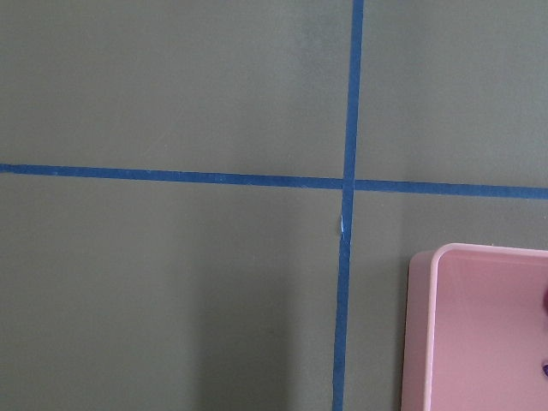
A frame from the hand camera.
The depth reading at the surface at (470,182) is 357 mm.
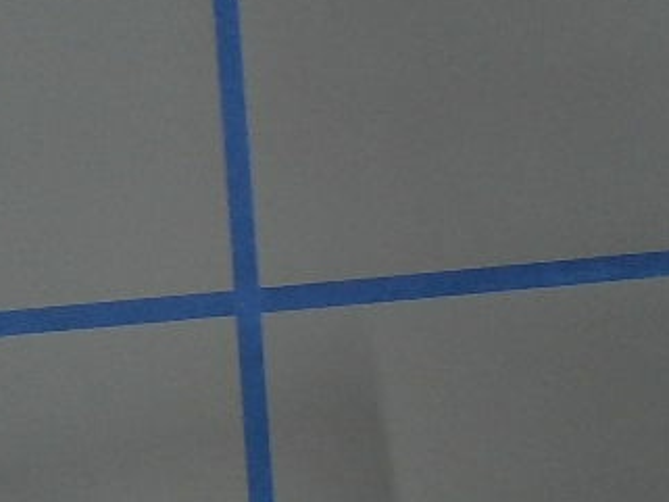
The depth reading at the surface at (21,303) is 386 mm.
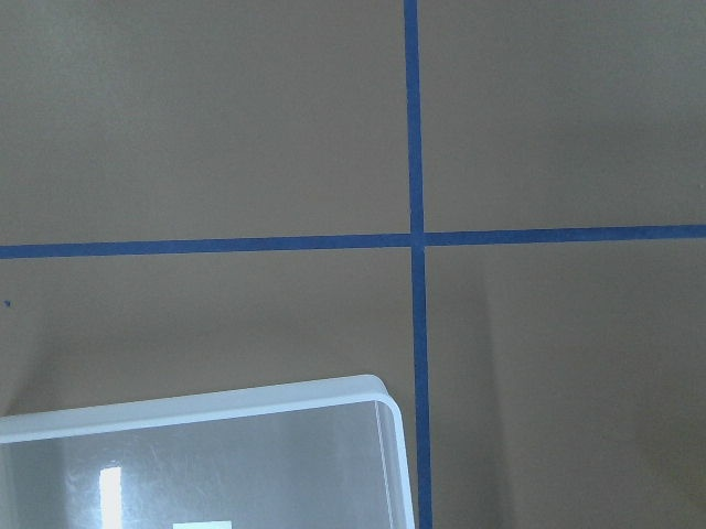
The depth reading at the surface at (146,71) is 387 mm.
